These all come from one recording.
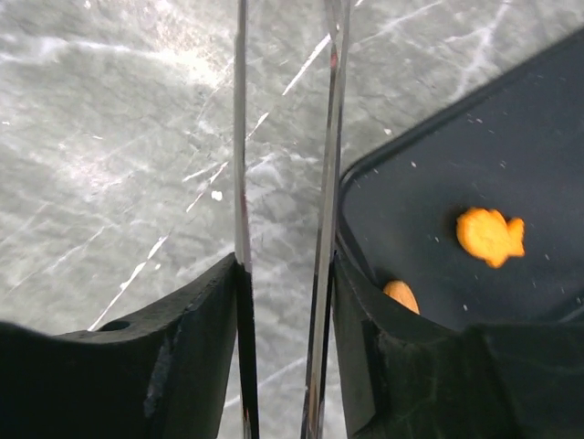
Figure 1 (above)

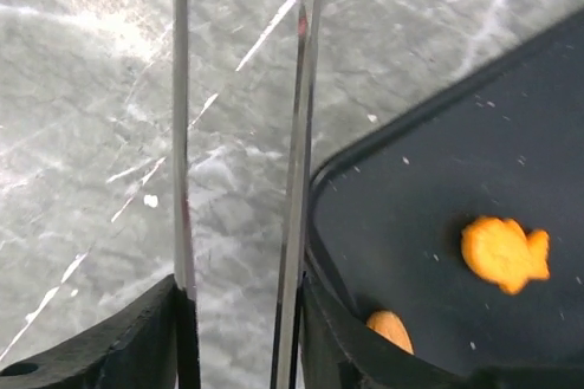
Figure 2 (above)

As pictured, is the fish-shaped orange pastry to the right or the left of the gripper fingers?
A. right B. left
A
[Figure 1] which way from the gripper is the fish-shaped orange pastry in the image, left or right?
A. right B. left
A
